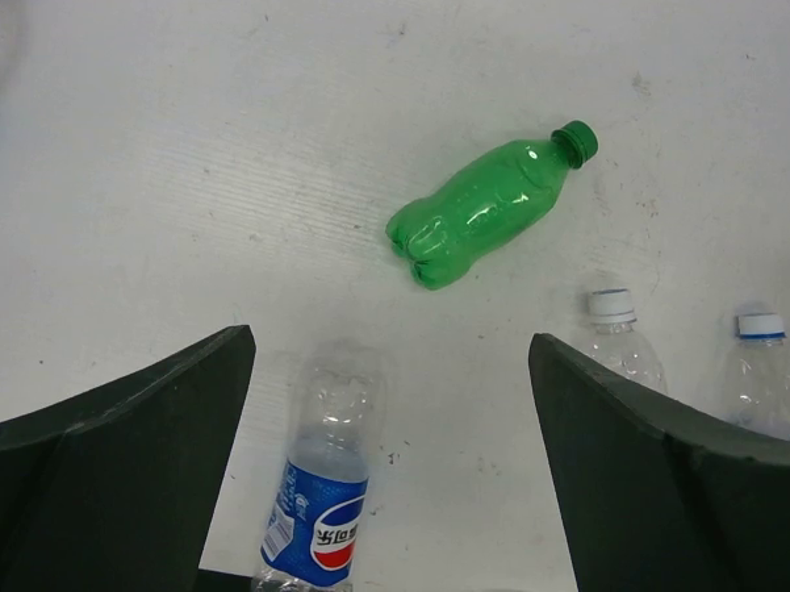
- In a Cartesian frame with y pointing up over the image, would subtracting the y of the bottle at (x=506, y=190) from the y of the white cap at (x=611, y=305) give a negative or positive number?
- negative
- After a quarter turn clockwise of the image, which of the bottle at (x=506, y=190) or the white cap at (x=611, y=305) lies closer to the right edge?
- the bottle
